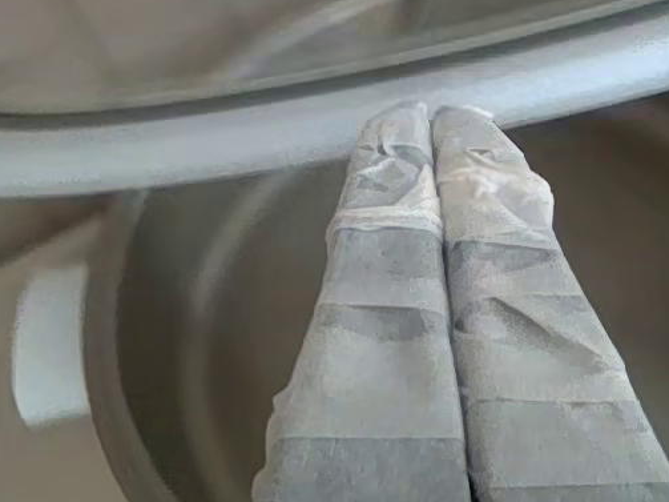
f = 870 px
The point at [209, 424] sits 41.5 centimeters from the camera.
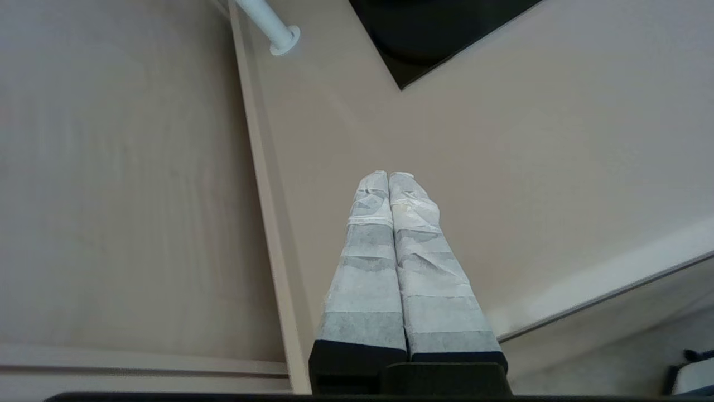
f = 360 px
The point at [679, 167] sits 26.4 centimeters from the camera.
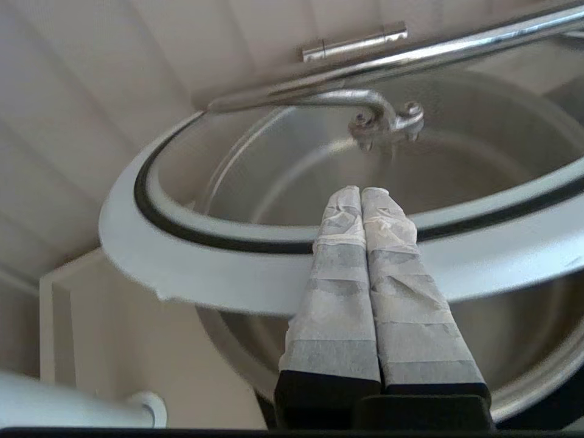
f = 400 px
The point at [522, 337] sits 29.7 centimeters from the camera.
